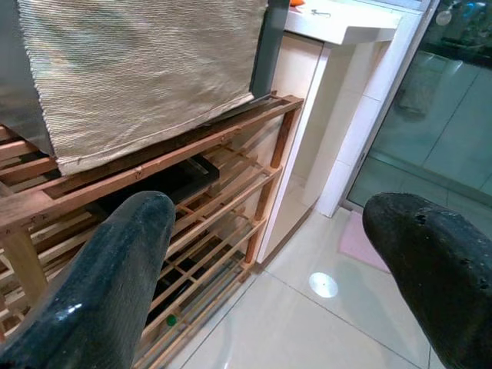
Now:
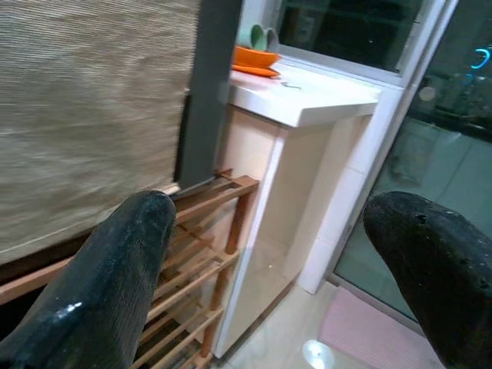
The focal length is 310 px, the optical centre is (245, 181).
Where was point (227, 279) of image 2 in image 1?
[271, 191]
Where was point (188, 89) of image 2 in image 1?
[267, 5]
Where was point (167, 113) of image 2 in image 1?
[254, 26]
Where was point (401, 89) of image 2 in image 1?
[420, 13]
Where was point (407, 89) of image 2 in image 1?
[425, 13]
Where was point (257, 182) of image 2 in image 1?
[302, 100]
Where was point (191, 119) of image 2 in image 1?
[266, 34]
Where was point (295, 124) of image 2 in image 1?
[340, 42]
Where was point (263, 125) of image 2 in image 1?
[307, 48]
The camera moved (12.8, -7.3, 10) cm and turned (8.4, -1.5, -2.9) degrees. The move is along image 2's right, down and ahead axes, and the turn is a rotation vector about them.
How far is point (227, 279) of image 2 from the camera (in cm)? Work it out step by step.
In image 1: (271, 191)
Lens distortion: small
With the camera's turn undone = (271, 191) rotated by (-8.4, 1.5, 2.9) degrees = (278, 239)
Shift in x = 278 - 227 = 51 px
Pixels from centre = 278 - 245 = 33 px
Depth = (focal length × move right - pixels from centre × move ahead) / shift = (310 × 12.8 - 33 × 10) / 51 = (3968 - 330) / 51 = 3638 / 51 = 71.3 cm
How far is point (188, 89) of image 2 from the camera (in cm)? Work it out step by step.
In image 1: (267, 5)
Lens distortion: small
With the camera's turn undone = (267, 5) rotated by (-8.4, 1.5, 2.9) degrees = (281, 62)
Shift in x = 281 - 188 = 93 px
Pixels from centre = 281 - 245 = 36 px
Depth = (focal length × move right - pixels from centre × move ahead) / shift = (310 × 12.8 - 36 × 10) / 93 = (3968 - 360) / 93 = 3608 / 93 = 38.8 cm
